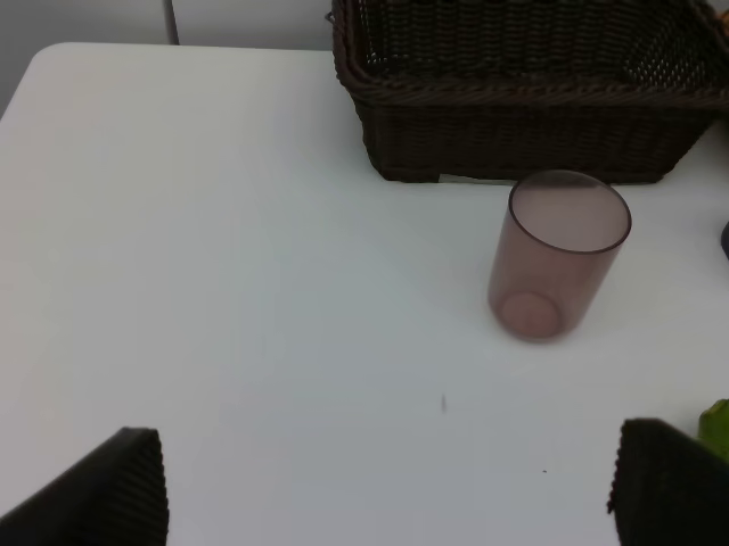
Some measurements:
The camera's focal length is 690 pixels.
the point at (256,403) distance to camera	407 mm
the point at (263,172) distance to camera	539 mm
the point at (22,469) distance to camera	373 mm
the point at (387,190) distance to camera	533 mm
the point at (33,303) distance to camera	445 mm
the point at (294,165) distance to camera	546 mm
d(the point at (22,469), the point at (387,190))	307 mm
